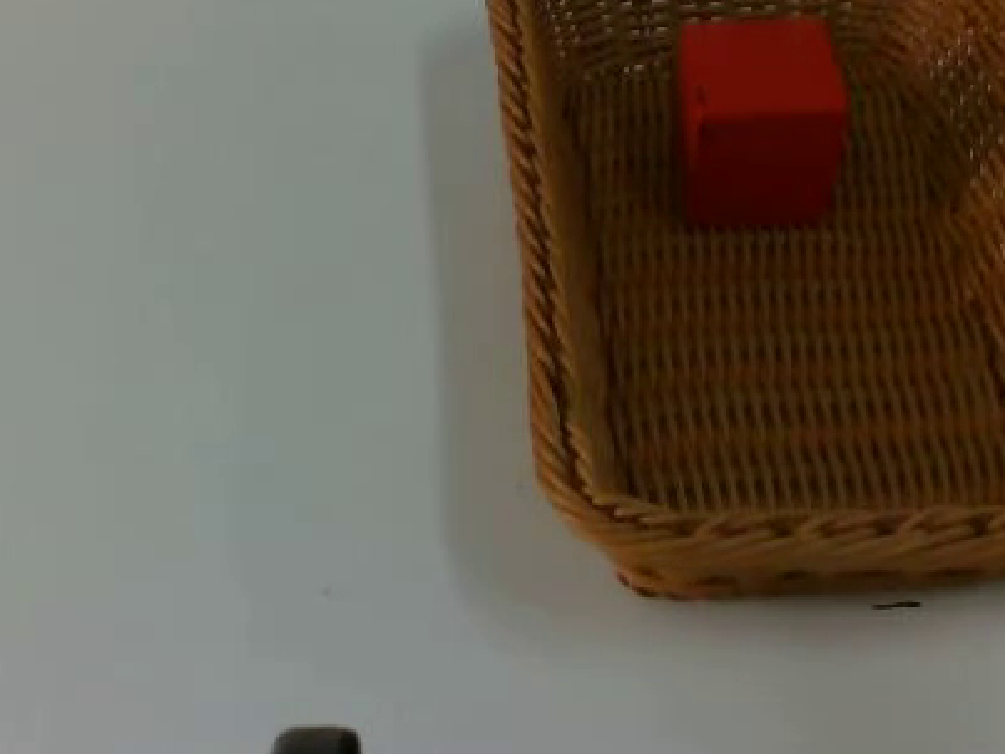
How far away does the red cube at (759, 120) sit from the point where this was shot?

505 millimetres

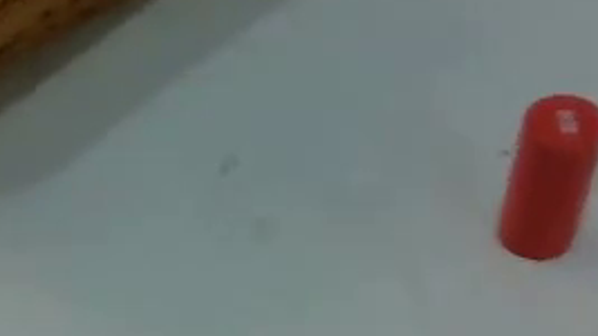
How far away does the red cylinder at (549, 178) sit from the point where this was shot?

485 millimetres

